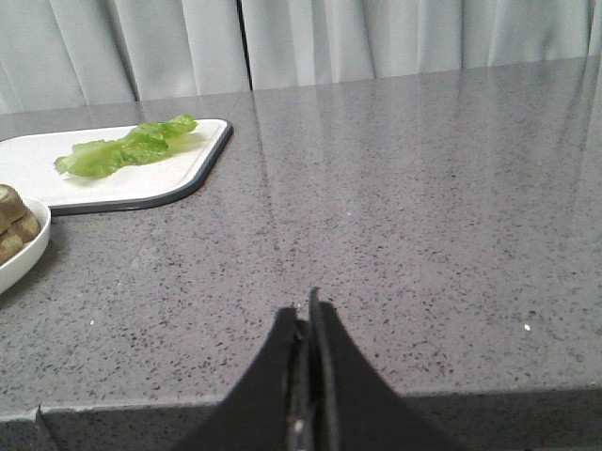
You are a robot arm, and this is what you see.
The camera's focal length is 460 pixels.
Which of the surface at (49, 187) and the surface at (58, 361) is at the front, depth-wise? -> the surface at (58, 361)
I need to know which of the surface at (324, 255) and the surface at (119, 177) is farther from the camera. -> the surface at (119, 177)
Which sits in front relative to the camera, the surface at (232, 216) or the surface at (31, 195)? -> the surface at (232, 216)
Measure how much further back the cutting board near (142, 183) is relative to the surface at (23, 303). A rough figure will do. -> 139 millimetres
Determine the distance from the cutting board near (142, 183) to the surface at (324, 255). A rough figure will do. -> 210 millimetres
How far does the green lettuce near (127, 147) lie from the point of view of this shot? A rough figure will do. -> 478 millimetres
